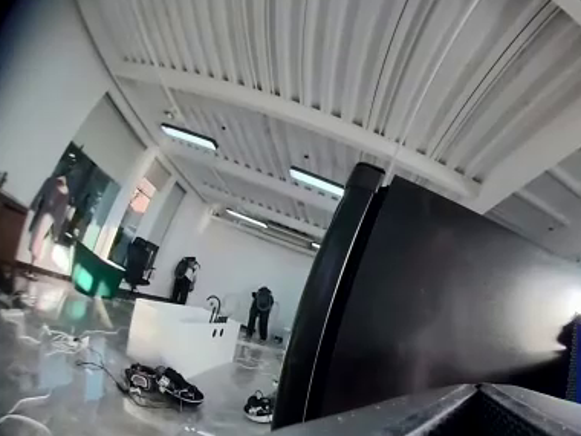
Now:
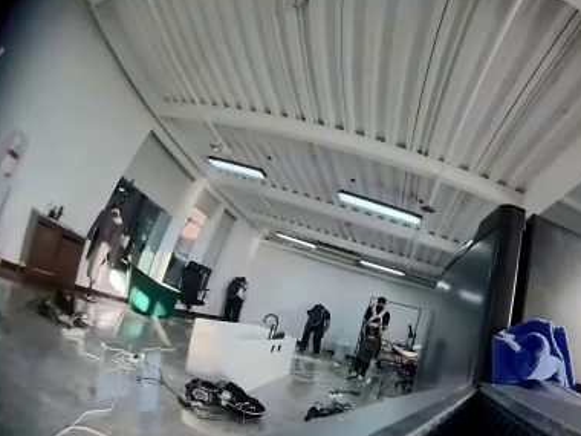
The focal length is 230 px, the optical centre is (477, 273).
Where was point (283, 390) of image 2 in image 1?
[227, 378]
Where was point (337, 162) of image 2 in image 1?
[291, 137]
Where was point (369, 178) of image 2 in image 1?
[323, 155]
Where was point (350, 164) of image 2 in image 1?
[305, 140]
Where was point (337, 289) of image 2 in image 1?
[283, 272]
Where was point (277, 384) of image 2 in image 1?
[220, 371]
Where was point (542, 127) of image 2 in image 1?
[502, 117]
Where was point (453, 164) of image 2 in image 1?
[409, 147]
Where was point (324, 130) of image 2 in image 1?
[281, 102]
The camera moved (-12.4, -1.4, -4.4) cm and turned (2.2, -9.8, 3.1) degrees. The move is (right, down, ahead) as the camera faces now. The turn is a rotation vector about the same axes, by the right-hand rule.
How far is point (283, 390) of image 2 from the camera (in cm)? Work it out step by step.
Match in image 1: (227, 378)
Lens distortion: too large to triangulate
Estimated depth ≈ 224.2 cm
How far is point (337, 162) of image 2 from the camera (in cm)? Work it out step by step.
Match in image 1: (291, 137)
Lens distortion: too large to triangulate
Estimated depth ≈ 270.8 cm
